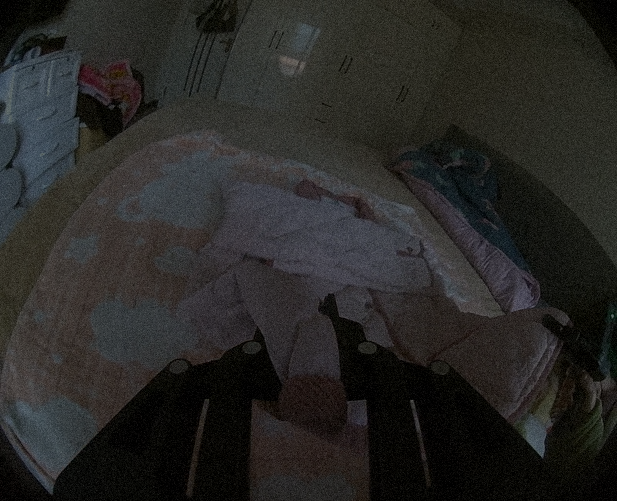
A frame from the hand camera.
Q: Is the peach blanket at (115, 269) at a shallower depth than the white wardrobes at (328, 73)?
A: yes
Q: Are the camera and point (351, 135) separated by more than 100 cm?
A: yes
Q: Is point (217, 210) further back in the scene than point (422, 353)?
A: yes
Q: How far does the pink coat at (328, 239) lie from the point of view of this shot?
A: around 40.3 cm
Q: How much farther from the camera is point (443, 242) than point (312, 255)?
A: around 49.3 cm
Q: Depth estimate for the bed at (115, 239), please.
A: around 29.2 cm
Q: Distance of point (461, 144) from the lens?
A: around 175.1 cm
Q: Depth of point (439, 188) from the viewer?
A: around 108.8 cm
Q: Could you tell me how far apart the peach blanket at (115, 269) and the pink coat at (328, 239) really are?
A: around 34.8 cm
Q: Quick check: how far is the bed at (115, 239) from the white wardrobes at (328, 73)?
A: around 265.5 cm
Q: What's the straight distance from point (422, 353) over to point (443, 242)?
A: around 66.6 cm
